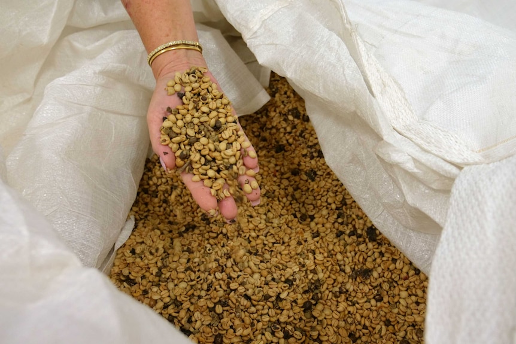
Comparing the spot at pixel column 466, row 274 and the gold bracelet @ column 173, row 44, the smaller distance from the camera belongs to the spot at pixel column 466, row 274.
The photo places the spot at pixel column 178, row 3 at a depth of 694mm.
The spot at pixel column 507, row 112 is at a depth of 609mm.
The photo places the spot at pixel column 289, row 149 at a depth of 776mm.
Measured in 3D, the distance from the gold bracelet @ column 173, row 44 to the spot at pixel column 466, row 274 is 411mm.
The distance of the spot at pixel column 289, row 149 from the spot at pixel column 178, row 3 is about 230mm.
